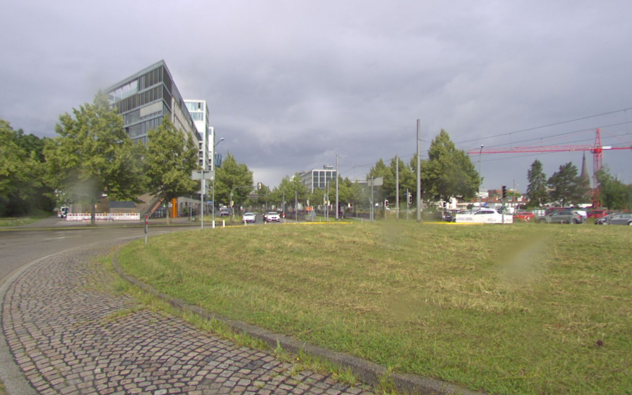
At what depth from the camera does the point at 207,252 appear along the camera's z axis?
10882 millimetres

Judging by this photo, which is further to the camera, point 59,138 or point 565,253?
point 59,138

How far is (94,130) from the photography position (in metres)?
39.9

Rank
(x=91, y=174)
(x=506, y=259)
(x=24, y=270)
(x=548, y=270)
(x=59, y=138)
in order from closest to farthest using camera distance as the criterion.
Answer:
(x=548, y=270) → (x=506, y=259) → (x=24, y=270) → (x=91, y=174) → (x=59, y=138)

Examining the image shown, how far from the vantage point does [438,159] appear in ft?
241

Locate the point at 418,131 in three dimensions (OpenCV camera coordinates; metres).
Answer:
(8.50, -5.38, 35.90)

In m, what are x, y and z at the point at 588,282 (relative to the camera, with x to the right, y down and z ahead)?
(4.17, 1.26, 6.81)

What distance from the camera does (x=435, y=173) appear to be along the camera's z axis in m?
71.0

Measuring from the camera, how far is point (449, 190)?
69120 millimetres

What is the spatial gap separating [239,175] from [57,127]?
37.4 metres

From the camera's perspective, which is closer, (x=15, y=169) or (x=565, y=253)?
(x=565, y=253)

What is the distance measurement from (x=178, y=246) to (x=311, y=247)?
13.7ft

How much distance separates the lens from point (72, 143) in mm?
37575

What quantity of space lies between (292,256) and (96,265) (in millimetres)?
4698

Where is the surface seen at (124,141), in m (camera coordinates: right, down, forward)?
(-20.66, -5.91, 44.10)

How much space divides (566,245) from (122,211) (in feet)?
221

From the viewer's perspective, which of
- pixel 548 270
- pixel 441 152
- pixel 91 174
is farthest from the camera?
pixel 441 152

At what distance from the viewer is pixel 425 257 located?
374 inches

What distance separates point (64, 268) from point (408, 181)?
2987 inches

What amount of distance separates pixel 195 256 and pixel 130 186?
33919mm

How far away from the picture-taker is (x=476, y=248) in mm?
11367

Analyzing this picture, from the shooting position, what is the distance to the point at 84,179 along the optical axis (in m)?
36.8

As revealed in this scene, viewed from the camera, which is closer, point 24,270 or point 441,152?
point 24,270
